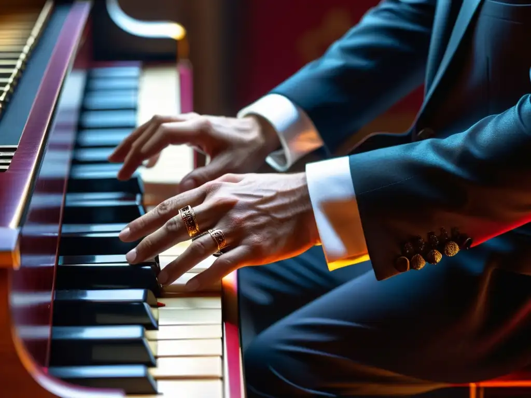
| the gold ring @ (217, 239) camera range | 781 mm |
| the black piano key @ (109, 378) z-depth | 702 mm |
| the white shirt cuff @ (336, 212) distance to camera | 815 mm |
